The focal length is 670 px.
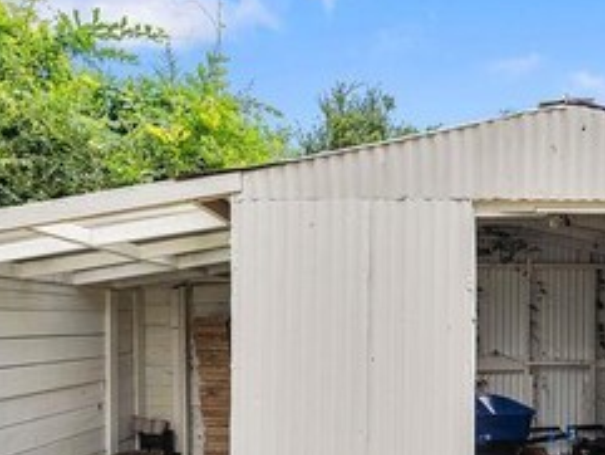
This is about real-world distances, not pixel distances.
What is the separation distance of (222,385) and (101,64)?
4.42 meters

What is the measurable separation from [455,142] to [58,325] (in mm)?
4510

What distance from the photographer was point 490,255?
877cm

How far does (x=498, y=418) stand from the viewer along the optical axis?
6.31 metres

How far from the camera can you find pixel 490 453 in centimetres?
669

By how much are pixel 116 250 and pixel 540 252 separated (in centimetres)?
554

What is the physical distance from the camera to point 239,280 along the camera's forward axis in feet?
14.5

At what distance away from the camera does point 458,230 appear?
4.29 metres

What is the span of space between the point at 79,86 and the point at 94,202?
4353 millimetres

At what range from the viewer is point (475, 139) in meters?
4.34

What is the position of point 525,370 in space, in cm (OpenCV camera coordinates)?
(300, 190, 845)

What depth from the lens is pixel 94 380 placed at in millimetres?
7671

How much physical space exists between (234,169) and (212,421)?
4419mm

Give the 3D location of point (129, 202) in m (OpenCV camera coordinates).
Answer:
(-1.02, -0.11, 4.50)

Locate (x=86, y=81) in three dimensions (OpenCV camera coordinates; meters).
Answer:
(-2.34, -1.55, 8.65)

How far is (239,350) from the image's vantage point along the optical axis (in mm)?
4362

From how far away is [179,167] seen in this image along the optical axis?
30.7 feet

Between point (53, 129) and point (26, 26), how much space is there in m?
1.83
